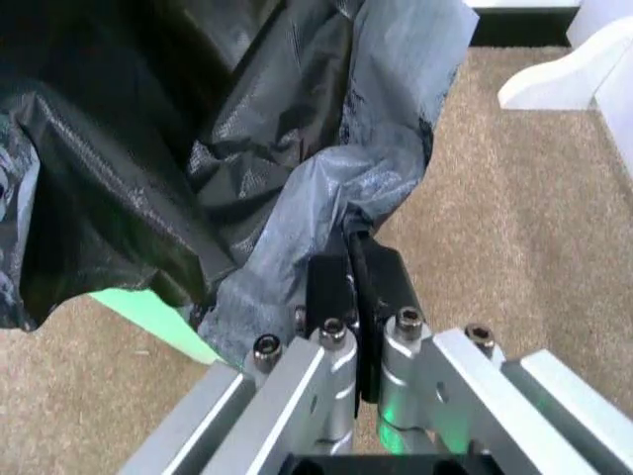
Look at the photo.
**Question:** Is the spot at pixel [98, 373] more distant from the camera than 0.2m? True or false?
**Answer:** True

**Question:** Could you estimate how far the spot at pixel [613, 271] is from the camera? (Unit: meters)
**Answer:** 0.421m

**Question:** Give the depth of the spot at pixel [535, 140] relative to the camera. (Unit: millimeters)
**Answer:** 499mm

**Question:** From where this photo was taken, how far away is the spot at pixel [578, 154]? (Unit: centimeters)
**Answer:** 49.0cm

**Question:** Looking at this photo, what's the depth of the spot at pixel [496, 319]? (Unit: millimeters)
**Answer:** 397mm

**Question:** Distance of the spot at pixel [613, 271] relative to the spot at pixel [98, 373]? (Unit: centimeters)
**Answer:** 65.4cm

